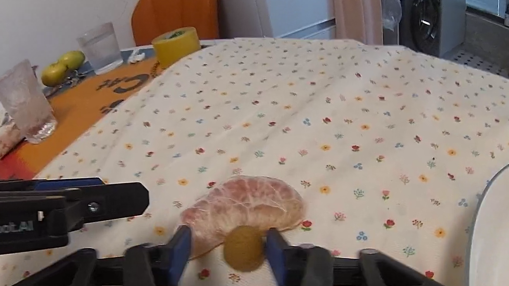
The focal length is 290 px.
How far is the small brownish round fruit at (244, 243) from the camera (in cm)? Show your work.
Physical size ≈ 2.8 cm
Endpoints: (243, 272), (245, 225)
Apparent size = sqrt((245 - 243)^2 + (272 - 225)^2) = 47 px
Distance = focal length * physical size / apparent size = 290 * 2.8 / 47 = 17.3 cm
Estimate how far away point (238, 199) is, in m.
0.190
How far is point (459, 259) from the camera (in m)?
0.128
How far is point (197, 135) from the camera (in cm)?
28.6
